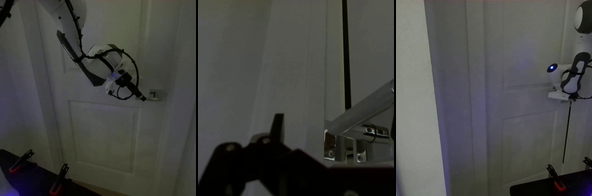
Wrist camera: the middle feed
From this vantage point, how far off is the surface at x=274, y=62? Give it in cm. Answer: About 31.4 centimetres
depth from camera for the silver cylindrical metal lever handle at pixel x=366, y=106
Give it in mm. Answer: About 190 millimetres
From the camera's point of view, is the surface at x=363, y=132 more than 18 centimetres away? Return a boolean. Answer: True
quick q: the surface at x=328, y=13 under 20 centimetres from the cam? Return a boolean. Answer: False
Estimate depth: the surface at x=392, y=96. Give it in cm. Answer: About 16.4 centimetres
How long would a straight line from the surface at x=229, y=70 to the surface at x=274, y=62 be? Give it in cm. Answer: About 6.9 centimetres
